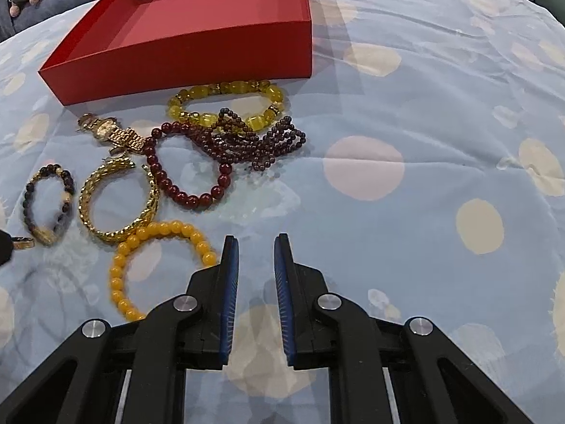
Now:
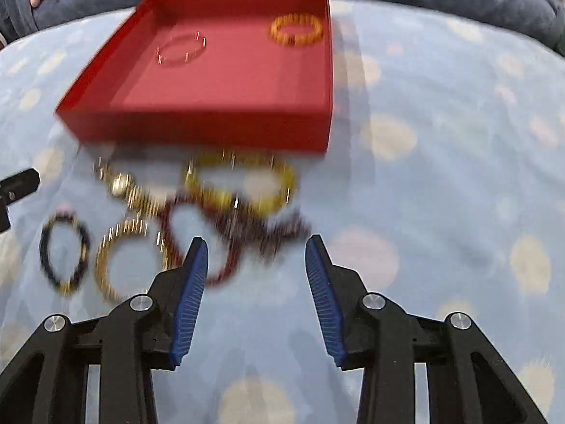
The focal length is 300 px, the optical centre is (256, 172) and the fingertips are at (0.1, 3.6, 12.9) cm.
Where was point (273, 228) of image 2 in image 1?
[266, 141]
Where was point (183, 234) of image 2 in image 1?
[170, 161]
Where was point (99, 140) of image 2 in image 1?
[83, 100]
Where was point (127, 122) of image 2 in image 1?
[110, 73]
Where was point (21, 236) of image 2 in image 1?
[4, 199]
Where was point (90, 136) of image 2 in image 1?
[74, 98]
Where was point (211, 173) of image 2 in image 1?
[197, 104]
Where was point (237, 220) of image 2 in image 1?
[226, 139]
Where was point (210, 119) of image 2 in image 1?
[193, 47]
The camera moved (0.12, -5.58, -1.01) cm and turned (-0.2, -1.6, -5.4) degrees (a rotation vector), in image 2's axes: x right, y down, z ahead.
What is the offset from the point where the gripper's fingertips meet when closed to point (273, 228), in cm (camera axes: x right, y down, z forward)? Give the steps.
In image 1: (266, 141)
Lens distortion: small
With the camera's turn undone = (266, 141) rotated by (0.2, 1.6, 5.4) degrees = (277, 141)
Disparity in y = 141 - 228 = -87 px
Pixels from centre = 141 - 172 = -31 px
Depth = (focal length · move down - pixels from centre · move ahead) / disparity = (300 · (-5.58) - (-31) · (-1.01)) / (-87) = (-1674 - 31.31) / (-87) = -1705.31 / (-87) = 19.6 cm
Right of the camera = (x - centre x) · depth / focal length = (273 - 256) · 19.6 / 300 = 1.1 cm
Down from the camera = (y - centre y) · depth / focal length = (228 - 172) · 19.6 / 300 = 3.7 cm
Offset = (right, down, depth) - fingertips = (1.1, 3.7, 19.6) - (0.1, 3.6, 12.9) = (1.0, 0.1, 6.7) cm
Between the fingers? no
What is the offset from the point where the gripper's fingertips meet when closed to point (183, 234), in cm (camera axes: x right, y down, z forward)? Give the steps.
In image 1: (170, 161)
Lens distortion: small
With the camera's turn undone = (170, 161) rotated by (0.2, 1.6, 5.4) degrees = (180, 152)
Disparity in y = 152 - 234 = -82 px
Pixels from centre = 152 - 172 = -20 px
Depth = (focal length · move down - pixels from centre · move ahead) / disparity = (300 · (-5.58) - (-20) · (-1.01)) / (-82) = (-1674 - 20.2) / (-82) = -1694.2 / (-82) = 20.7 cm
Right of the camera ≈ -5.2 cm
Down from the camera ≈ 4.4 cm
Offset = (right, down, depth) - fingertips = (-5.2, 4.4, 20.7) - (0.1, 3.6, 12.9) = (-5.3, 0.8, 7.8) cm
Between the fingers? no
